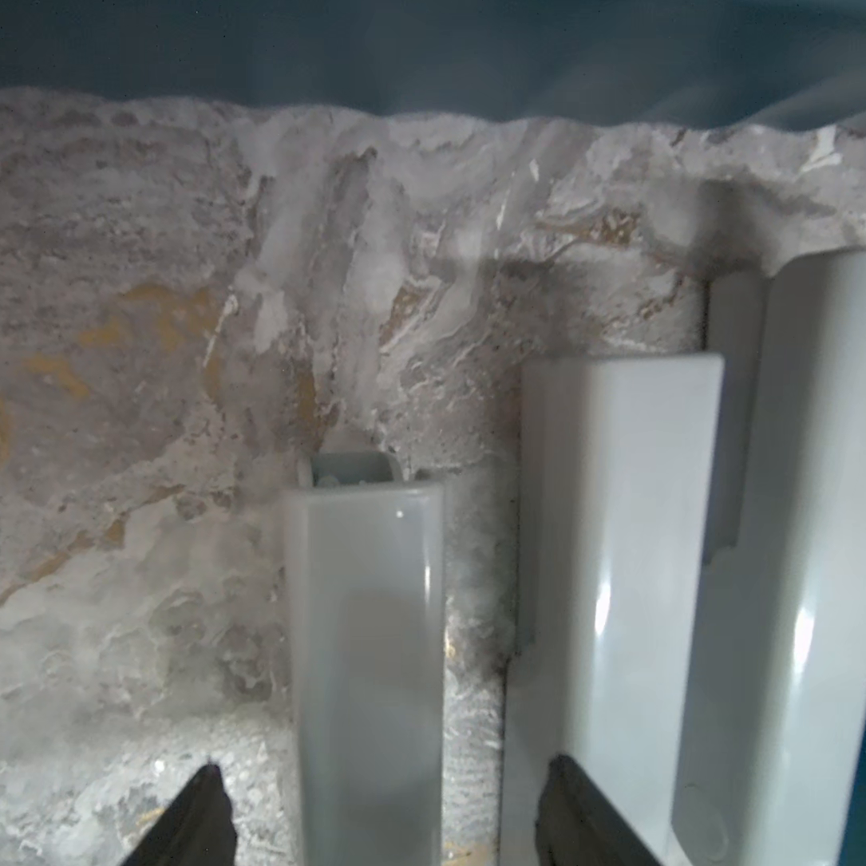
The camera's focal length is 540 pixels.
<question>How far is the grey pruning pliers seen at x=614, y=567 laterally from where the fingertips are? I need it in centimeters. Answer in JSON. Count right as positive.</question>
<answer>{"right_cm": 4.1}</answer>
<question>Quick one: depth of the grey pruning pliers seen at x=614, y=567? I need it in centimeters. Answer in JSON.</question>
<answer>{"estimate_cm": 9.8}</answer>
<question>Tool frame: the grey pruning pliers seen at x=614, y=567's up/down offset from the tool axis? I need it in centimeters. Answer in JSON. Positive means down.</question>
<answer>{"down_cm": -3.0}</answer>
